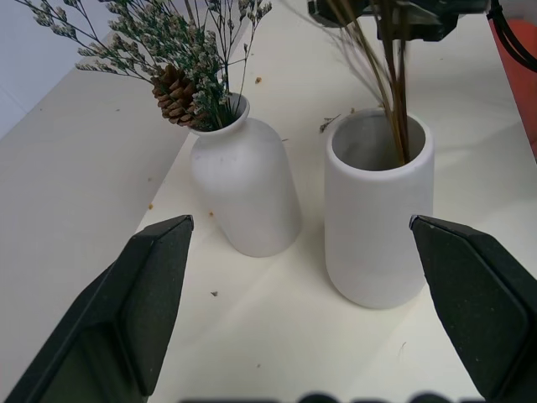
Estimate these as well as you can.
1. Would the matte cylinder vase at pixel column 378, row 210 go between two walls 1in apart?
No.
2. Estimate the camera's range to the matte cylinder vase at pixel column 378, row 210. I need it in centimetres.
Roughly 17.5cm.
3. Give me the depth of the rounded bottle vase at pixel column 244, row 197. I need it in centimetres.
Its depth is about 23.2cm.
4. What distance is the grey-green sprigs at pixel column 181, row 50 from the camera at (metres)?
It's 0.170m away.
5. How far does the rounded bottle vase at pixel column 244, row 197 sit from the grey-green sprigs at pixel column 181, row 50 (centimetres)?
roughly 10.1cm
